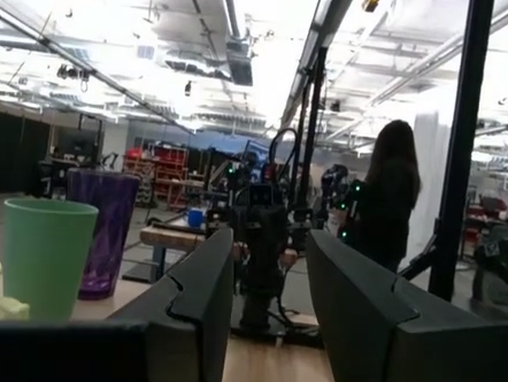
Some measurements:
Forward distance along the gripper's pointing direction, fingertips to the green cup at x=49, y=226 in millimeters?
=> approximately 213mm
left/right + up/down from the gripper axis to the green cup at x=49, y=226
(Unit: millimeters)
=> left: 190mm; down: 99mm
